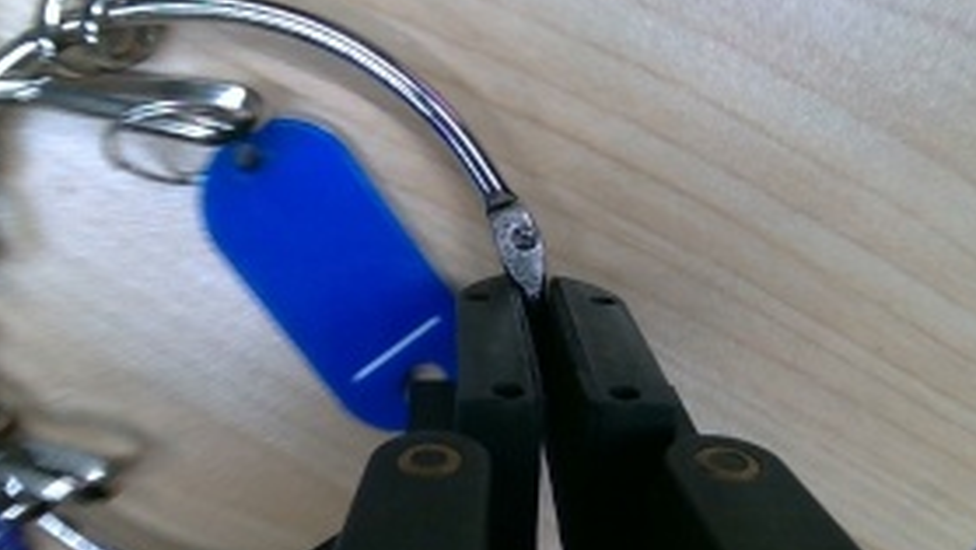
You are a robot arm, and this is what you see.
How wide is the dark blue tag at (309,236) where the fingers would close on it?
2.2 centimetres
Depth to the dark blue tag at (309,236), please.
10.4 centimetres
